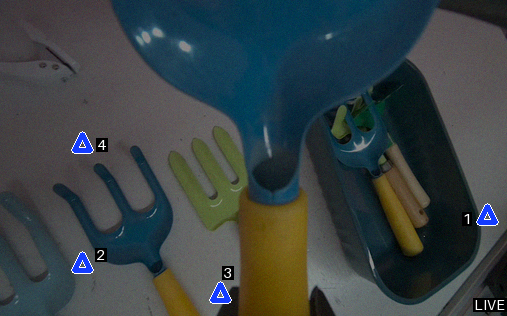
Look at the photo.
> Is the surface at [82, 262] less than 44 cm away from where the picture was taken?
Yes.
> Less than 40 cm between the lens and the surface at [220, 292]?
Yes.
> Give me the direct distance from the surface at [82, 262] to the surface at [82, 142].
10 cm.
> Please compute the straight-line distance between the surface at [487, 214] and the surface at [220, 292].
42 cm.
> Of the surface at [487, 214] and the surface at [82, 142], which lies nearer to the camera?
The surface at [82, 142].
